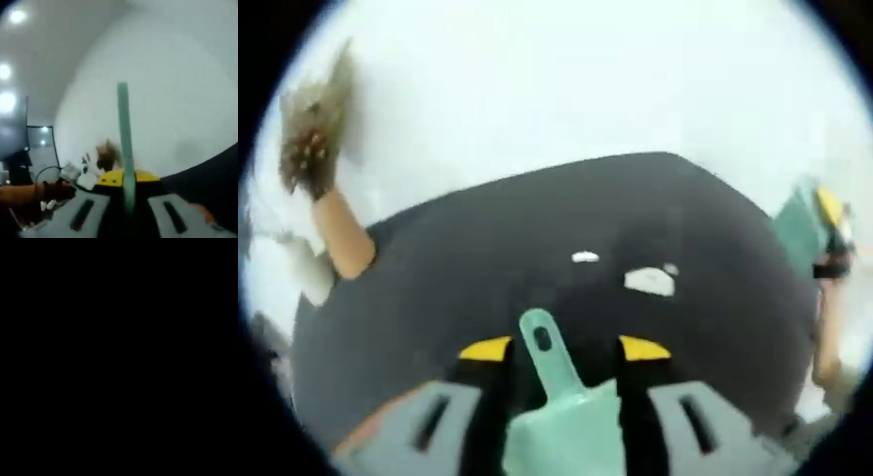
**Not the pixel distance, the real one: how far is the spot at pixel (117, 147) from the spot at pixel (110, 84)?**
0.510 m

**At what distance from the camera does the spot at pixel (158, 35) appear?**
0.540 m

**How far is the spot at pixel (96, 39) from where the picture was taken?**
1.116 m

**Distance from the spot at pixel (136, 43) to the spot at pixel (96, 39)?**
0.813 m

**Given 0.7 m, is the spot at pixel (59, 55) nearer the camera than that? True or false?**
False

